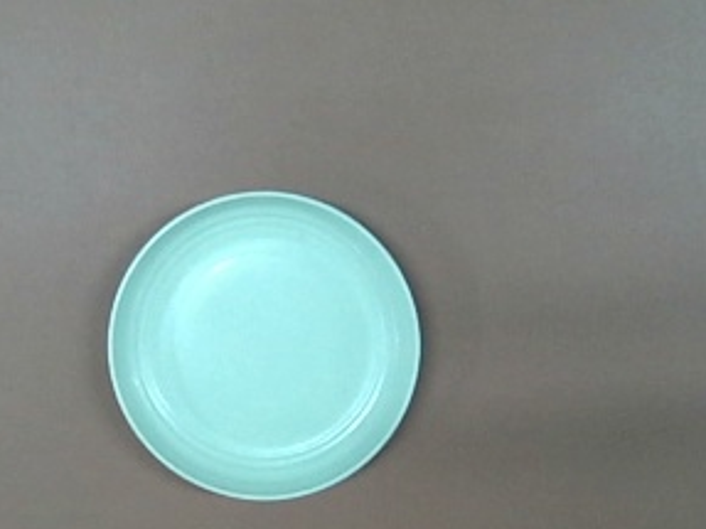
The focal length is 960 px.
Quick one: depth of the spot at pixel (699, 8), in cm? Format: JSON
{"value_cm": 64.0}
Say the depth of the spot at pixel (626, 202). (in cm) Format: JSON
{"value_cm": 64.4}
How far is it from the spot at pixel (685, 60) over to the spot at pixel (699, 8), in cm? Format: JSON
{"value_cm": 3.3}
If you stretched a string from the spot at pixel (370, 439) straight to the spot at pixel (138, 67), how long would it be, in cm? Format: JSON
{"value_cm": 28.3}
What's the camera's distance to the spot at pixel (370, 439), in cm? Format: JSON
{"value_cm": 61.7}
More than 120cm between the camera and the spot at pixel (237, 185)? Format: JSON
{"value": false}
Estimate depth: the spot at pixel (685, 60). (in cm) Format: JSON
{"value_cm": 64.1}
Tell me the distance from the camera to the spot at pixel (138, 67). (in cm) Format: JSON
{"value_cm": 61.4}
